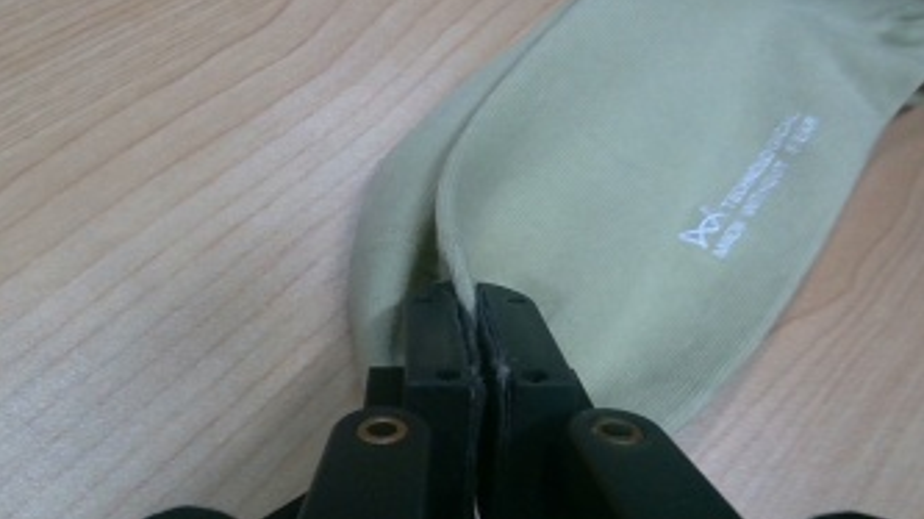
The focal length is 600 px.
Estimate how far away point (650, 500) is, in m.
0.060
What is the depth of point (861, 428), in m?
0.121
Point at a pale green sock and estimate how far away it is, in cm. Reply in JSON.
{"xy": [642, 167], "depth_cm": 12.2}
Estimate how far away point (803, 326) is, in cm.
12.8
